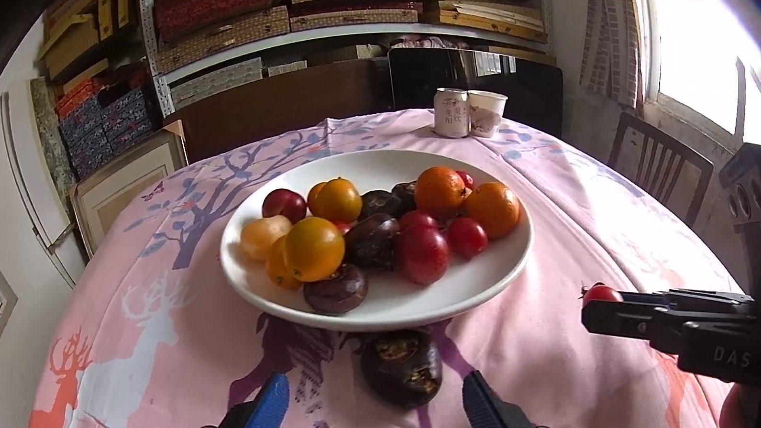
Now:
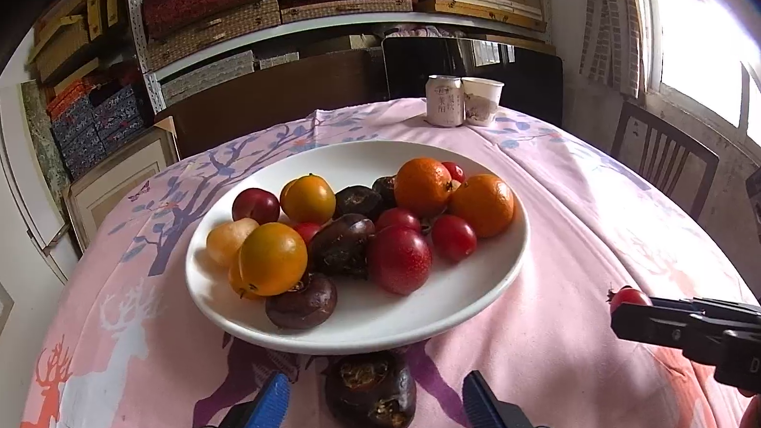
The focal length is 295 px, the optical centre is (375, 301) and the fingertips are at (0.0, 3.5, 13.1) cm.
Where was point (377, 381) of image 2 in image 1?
[409, 353]
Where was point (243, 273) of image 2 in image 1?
[287, 260]
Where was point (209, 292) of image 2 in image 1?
[246, 280]
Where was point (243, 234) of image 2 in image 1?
[277, 229]
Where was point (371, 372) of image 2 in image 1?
[404, 347]
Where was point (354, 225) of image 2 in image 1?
[384, 223]
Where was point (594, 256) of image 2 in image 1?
[590, 255]
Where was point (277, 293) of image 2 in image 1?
[317, 280]
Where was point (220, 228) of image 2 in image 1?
[255, 224]
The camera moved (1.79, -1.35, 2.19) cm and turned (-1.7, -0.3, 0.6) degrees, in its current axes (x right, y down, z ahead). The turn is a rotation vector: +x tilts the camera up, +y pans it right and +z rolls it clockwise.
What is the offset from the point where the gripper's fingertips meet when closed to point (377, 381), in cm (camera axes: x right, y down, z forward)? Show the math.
In image 1: (409, 353)
Lens distortion: small
Corrected for the turn = (409, 353) rotated by (1.7, 0.3, -0.6) degrees = (411, 344)
Parallax in y = 344 - 381 = -37 px
Pixels from centre = 344 - 301 = 43 px
Depth = (focal length × move down - pixels from centre × move ahead) / parallax = (295 × (-1.35) - 43 × 2.19) / (-37) = (-398.25 - 94.17) / (-37) = -492.42 / (-37) = 13.3 cm
Right of the camera = (x - centre x) × depth / focal length = (377 - 375) × 13.3 / 295 = 0.1 cm
Down from the camera = (y - centre y) × depth / focal length = (381 - 301) × 13.3 / 295 = 3.6 cm
From the fingertips = (right, down, depth) - fingertips = (0.1, 3.6, 13.3) - (0.0, 3.5, 13.1) = (0.1, 0.1, 0.2) cm
Between the fingers? yes
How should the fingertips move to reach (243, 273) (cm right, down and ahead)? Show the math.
In image 1: (287, 260)
Lens distortion: too large to triangulate
Depth ≈ 13.8 cm
Right of the camera ≈ -6.7 cm
Down from the camera ≈ -1.4 cm
From the fingertips = (right, down, depth) - fingertips = (-6.7, -1.4, 13.8) - (0.0, 3.5, 13.1) = (-6.7, -4.9, 0.7) cm
Between the fingers? no
